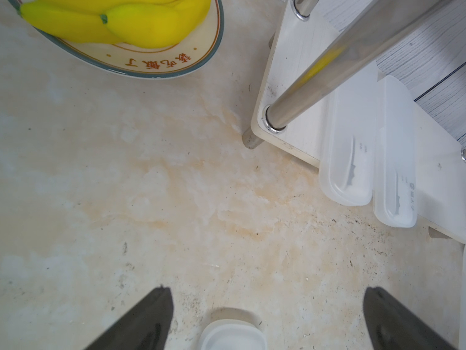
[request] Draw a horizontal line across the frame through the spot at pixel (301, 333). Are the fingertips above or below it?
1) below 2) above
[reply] 2) above
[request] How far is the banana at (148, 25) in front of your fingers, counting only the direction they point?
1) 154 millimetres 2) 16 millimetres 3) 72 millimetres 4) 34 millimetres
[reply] 1) 154 millimetres
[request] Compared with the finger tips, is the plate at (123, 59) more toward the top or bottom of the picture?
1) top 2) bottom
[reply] 1) top
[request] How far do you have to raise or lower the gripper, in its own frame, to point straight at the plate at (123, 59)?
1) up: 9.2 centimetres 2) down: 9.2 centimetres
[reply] 1) up: 9.2 centimetres
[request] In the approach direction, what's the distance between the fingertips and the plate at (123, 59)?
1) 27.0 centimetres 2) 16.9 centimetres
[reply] 2) 16.9 centimetres
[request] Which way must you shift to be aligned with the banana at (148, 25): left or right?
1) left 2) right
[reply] 1) left
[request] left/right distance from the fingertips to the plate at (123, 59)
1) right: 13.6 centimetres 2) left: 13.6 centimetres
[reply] 2) left: 13.6 centimetres
